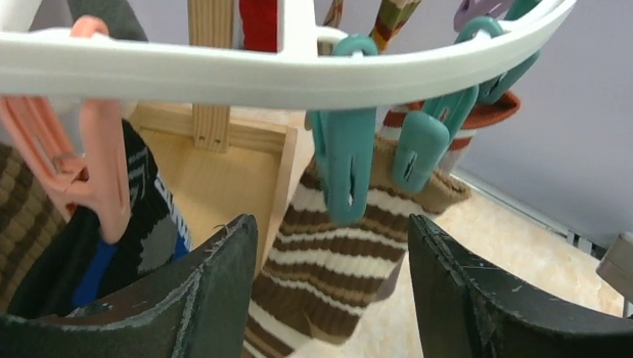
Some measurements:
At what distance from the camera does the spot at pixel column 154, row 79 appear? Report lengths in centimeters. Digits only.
10.2
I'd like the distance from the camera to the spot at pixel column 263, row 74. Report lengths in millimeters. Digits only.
103
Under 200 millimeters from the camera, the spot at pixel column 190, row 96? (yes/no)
Yes.
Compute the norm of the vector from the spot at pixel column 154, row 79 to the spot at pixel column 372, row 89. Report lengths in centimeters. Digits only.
5.3
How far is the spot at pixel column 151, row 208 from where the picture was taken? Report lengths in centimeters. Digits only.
16.5
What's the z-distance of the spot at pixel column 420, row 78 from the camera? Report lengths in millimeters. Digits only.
117
